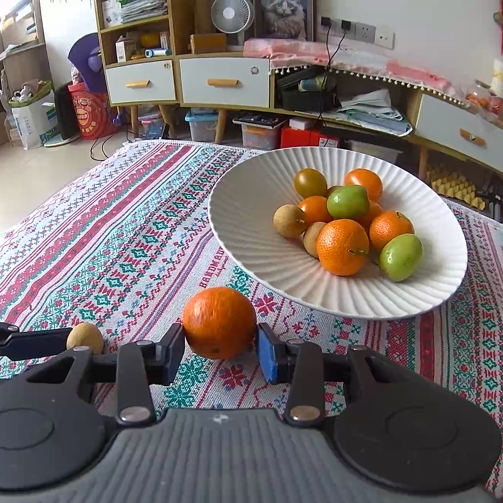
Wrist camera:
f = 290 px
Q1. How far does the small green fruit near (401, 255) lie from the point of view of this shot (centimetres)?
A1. 15.6

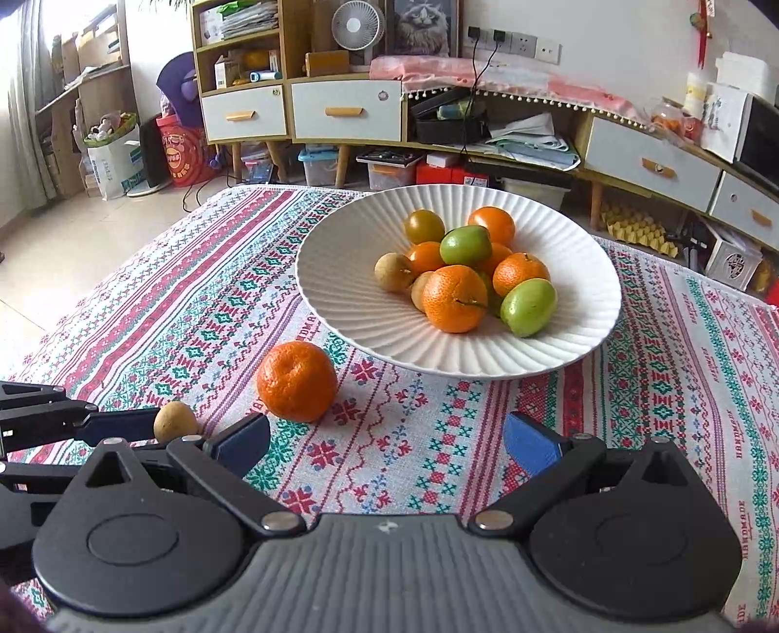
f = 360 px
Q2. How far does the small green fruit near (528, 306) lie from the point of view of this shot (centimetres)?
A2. 17.9

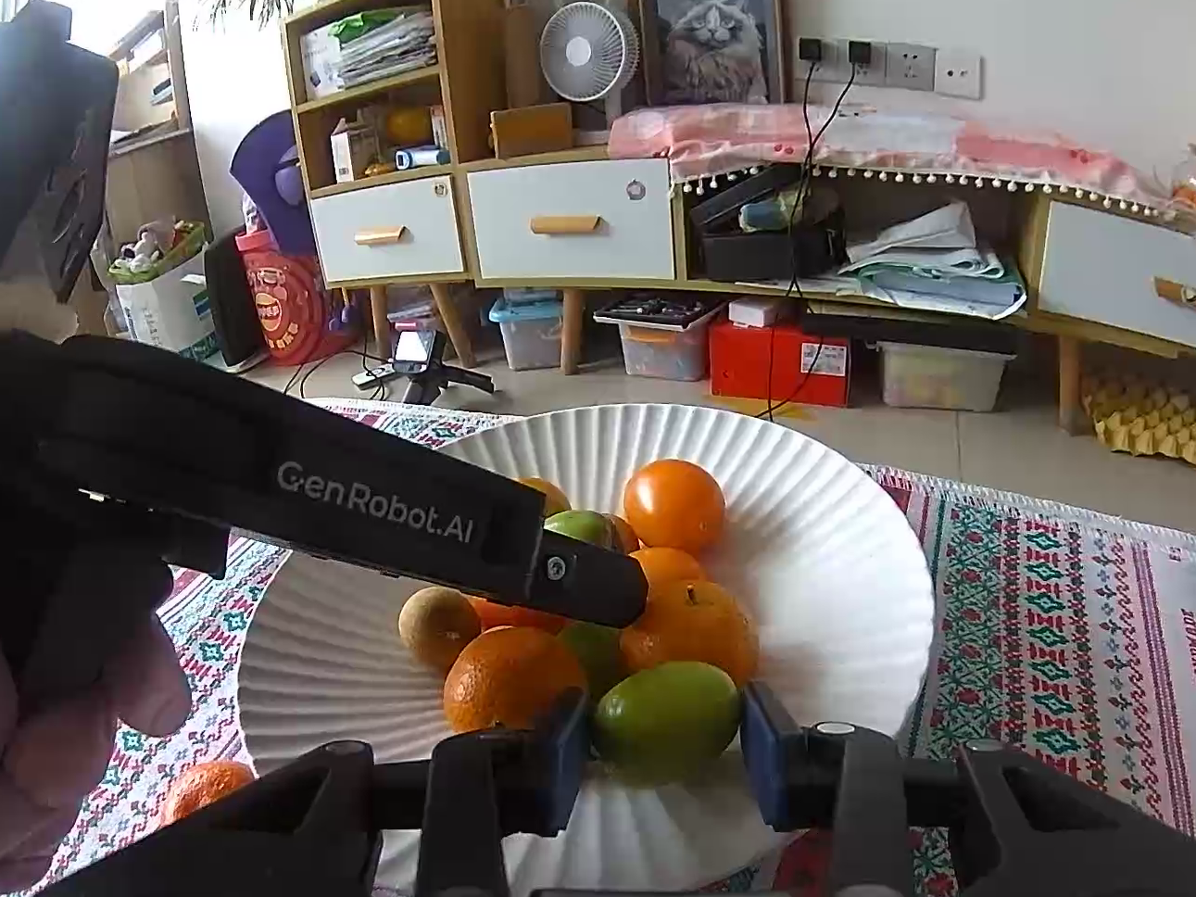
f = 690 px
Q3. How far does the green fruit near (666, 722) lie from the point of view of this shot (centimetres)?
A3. 13.2

